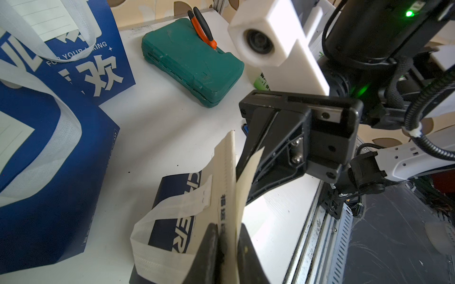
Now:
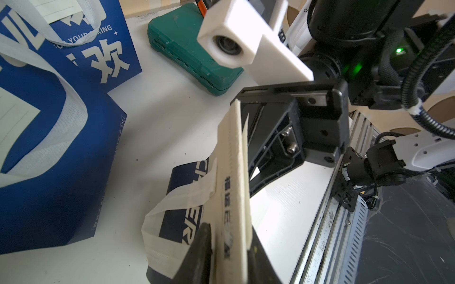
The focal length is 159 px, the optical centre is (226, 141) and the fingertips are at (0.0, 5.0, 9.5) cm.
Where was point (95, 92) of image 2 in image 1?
[89, 108]
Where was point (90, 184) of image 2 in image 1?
[81, 200]
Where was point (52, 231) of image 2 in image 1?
[43, 251]
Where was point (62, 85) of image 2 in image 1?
[58, 104]
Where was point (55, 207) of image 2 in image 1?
[46, 226]
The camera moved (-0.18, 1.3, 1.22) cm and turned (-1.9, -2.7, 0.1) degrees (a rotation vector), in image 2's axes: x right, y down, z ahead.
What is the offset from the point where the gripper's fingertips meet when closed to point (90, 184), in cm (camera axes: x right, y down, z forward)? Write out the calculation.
Same point in image 1: (81, 200)
Lens distortion: small
Corrected for the turn = (81, 200) rotated by (1.9, 2.7, -0.1) degrees = (96, 192)
Parallax in y = 192 − 184 = 8 px, too small to triangulate
Depth ≈ 21.2 cm
Right of the camera ≈ -18.3 cm
Down from the camera ≈ 5.4 cm
Offset = (right, down, depth) − fingertips = (-18.3, 5.4, 21.2) − (0.0, 5.0, 9.5) = (-18.3, 0.4, 11.7) cm
Between the fingers? no
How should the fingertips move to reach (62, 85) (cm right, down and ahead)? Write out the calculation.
Same point in image 1: (58, 104)
Lens distortion: small, but non-square pixels can throw off triangulation
Depth ≈ 17.9 cm
Right of the camera ≈ -18.6 cm
Down from the camera ≈ -6.0 cm
Offset = (right, down, depth) − fingertips = (-18.6, -6.0, 17.9) − (0.0, 5.0, 9.5) = (-18.6, -11.0, 8.4) cm
Between the fingers? no
